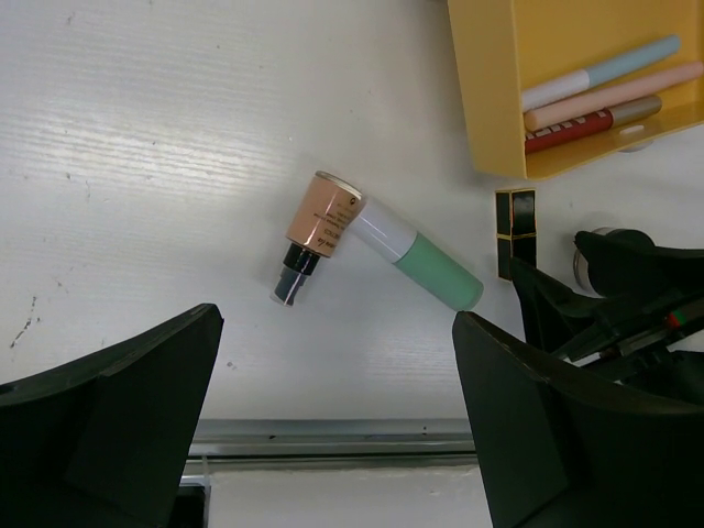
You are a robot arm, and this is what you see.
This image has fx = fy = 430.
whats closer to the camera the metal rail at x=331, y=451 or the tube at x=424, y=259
tube
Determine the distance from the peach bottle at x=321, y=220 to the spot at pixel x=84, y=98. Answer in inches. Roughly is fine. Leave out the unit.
7
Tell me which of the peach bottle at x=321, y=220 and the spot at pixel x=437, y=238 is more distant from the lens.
spot at pixel x=437, y=238
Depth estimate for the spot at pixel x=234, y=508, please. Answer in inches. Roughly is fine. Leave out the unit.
13
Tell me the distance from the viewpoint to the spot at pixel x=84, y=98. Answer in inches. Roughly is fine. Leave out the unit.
11
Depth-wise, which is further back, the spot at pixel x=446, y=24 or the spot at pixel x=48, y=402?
spot at pixel x=446, y=24
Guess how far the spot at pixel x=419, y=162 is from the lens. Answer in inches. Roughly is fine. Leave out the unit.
13
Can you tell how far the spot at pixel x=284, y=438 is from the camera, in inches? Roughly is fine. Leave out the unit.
14
